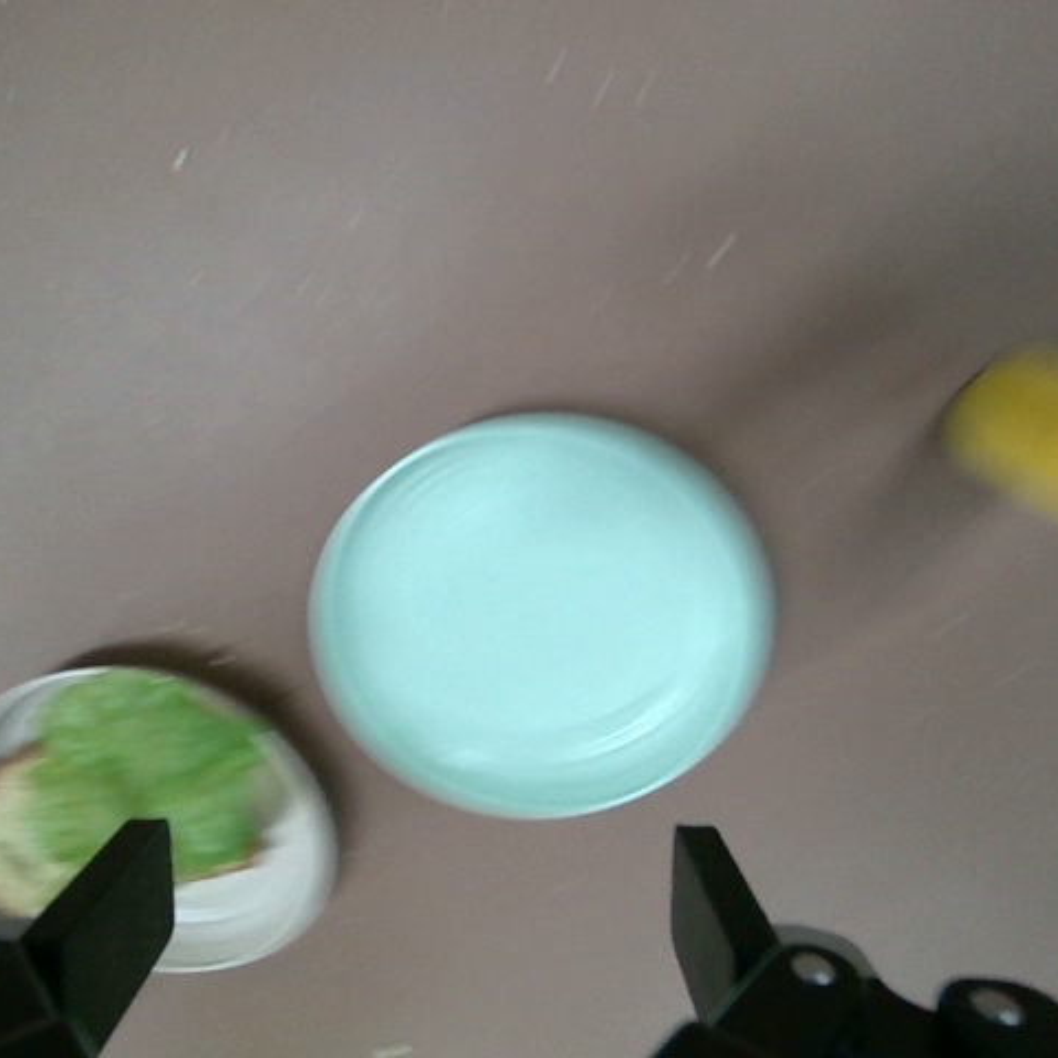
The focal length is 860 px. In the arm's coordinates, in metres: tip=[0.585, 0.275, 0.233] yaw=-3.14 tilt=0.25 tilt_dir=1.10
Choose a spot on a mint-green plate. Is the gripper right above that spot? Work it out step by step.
Mint-green plate: pixel (543, 596)
Going straight down, the gripper lands at: (518, 492)
Offset right in the picture ≈ 0.012 m
Offset up in the picture ≈ -0.051 m
Picture right, in the arm's axes = (cos(yaw), sin(yaw)) = (cos(-3.14), sin(-3.14)) = (-1.000, -0.002)
Picture up, in the arm's axes = (-sin(yaw), cos(yaw)) = (0.002, -1.000)
Move = offset right · picture right + offset up · picture up = 0.012 · (-1.000, -0.002) + (-0.051) · (0.002, -1.000) = (-0.012, 0.051) m
New position = tip + move = (0.585, 0.275) + (-0.012, 0.051) = (0.573, 0.326) m
Distance to move = √((-0.012)² + 0.051²) = 0.052 m
Lined up (within 0.02 m)? 0.052 ≥ 0.02, so no
